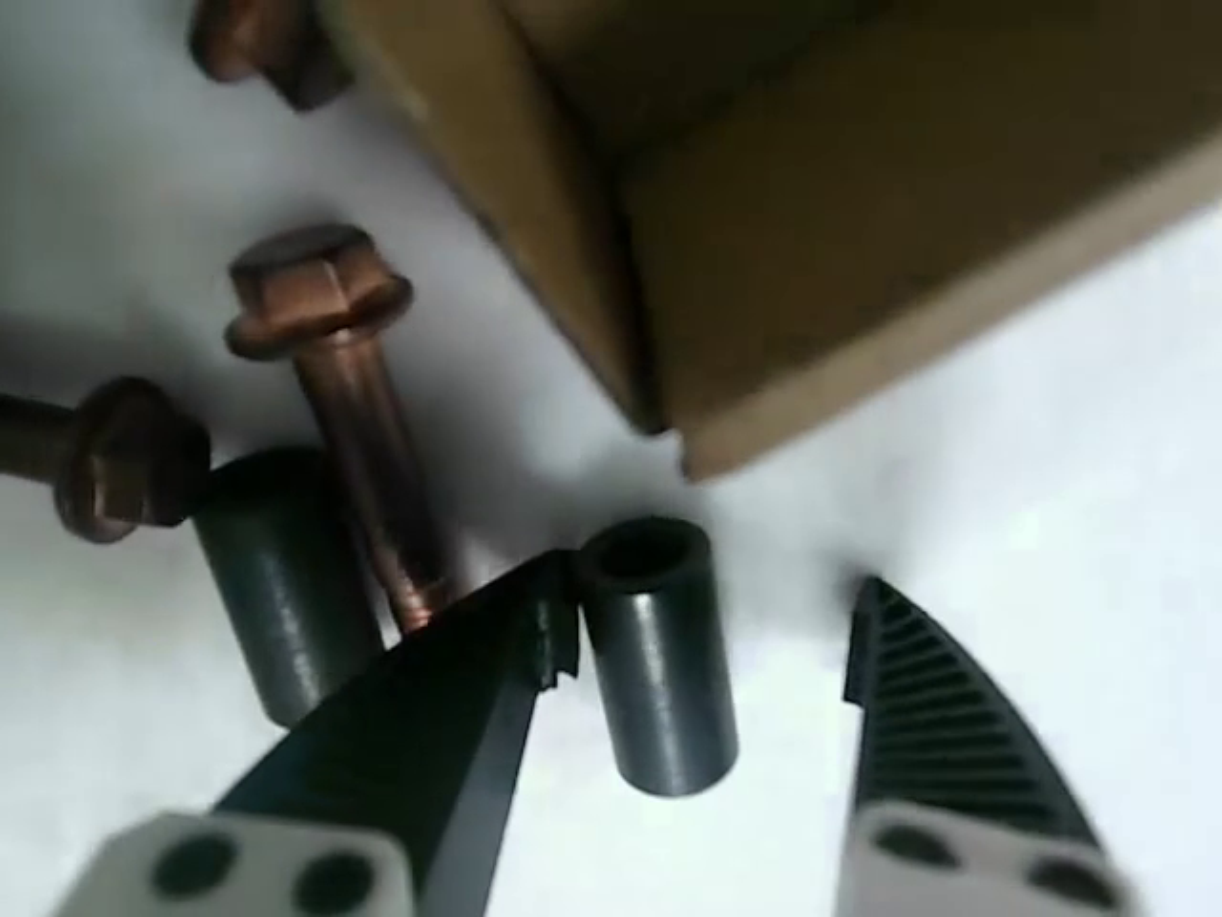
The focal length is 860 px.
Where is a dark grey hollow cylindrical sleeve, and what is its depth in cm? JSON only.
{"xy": [659, 660], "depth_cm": 12.4}
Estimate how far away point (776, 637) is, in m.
0.150
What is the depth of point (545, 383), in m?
0.124
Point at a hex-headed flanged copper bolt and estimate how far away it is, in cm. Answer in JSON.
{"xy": [354, 411], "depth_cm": 11.0}
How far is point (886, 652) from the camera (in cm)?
10.9
